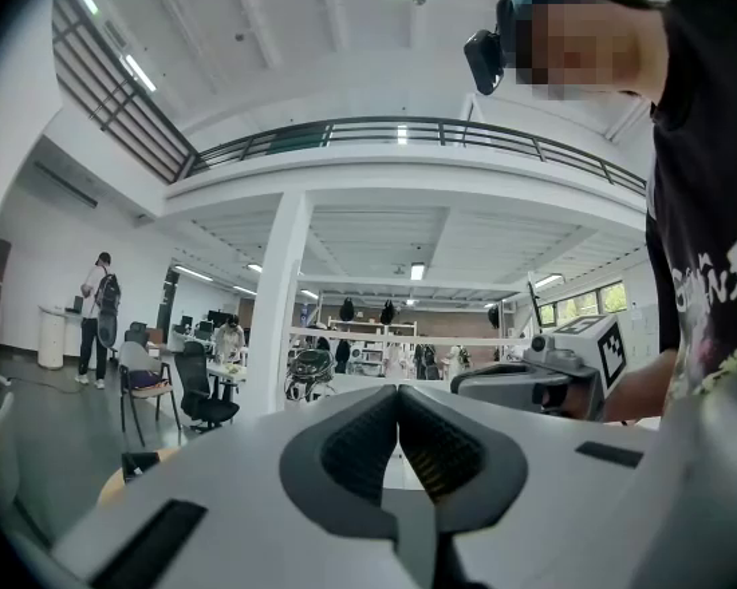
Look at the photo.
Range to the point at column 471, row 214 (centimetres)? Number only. 209.3
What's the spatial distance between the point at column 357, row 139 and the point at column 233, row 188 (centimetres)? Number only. 150.9
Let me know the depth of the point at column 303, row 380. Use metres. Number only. 1.497
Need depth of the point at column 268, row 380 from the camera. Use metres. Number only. 1.415
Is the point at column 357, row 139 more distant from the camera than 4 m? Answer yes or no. no
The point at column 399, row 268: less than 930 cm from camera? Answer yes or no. yes
